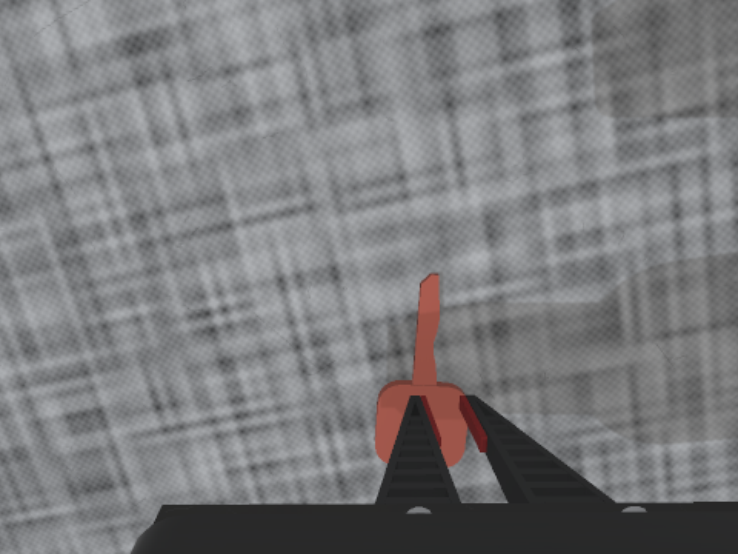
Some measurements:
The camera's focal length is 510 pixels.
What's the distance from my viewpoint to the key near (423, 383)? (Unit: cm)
15.5
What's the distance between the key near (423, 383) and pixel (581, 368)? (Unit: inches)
1.9
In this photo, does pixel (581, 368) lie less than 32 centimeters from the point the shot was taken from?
Yes
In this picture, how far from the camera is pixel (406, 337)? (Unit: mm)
155
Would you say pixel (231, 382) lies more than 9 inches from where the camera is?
No
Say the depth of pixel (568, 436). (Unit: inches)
6.5
